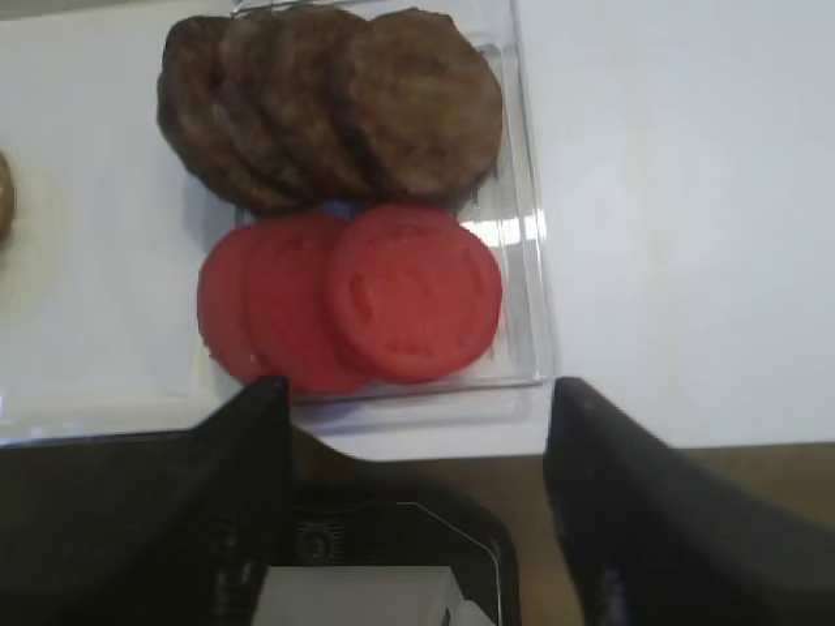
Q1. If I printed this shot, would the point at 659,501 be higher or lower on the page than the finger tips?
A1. In the shot, the point at 659,501 appears lower than the finger tips.

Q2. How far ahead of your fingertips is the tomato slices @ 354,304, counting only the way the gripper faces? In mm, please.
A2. That'd be 147 mm.

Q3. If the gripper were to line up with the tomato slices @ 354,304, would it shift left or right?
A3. left

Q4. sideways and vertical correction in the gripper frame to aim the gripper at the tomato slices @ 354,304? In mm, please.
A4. Move 27 mm to the left and 37 mm down.

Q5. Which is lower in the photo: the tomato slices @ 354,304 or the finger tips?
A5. The finger tips are lower in the photo.

